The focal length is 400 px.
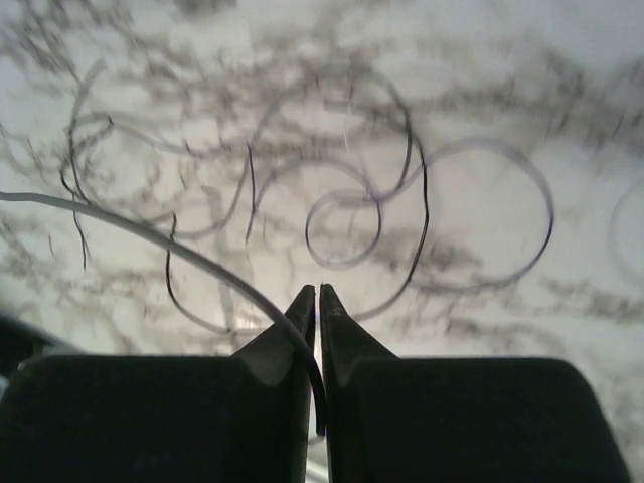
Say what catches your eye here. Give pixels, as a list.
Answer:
- pale strand (152, 236)

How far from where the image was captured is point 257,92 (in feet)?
1.145

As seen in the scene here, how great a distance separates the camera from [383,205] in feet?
1.039

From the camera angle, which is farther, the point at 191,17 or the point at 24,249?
the point at 24,249

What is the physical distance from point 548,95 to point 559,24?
4.7 cm

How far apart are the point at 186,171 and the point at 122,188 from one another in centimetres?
8.4

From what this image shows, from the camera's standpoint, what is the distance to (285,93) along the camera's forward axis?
13.38 inches

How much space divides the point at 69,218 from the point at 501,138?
1.452 ft

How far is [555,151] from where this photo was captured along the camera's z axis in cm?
27.3

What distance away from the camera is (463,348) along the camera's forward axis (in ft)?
0.992

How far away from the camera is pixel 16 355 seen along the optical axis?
46.6 centimetres

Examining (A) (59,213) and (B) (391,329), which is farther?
(A) (59,213)

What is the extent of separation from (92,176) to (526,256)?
16.83 inches

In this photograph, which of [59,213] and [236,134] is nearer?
[236,134]

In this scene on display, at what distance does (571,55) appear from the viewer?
0.267 metres

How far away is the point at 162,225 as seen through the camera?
0.393m

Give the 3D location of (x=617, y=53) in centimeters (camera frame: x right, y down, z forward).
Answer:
(19.4, -12.5, 25.8)

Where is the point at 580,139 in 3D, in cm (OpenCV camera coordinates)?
(17.6, -7.1, 26.8)
